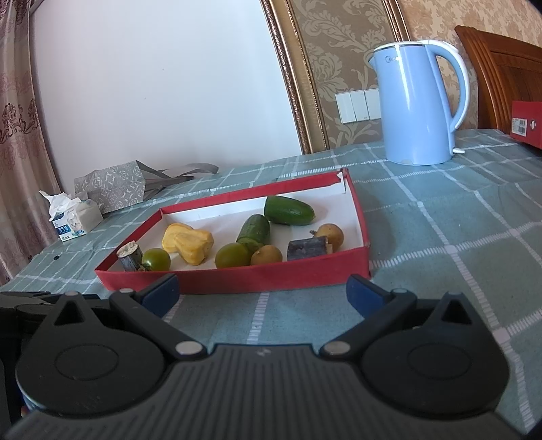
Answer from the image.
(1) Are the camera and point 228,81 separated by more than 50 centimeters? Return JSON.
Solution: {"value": true}
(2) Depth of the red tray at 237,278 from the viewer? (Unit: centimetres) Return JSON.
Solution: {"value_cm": 21.1}
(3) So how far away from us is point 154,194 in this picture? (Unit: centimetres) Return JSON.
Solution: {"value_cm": 67.0}
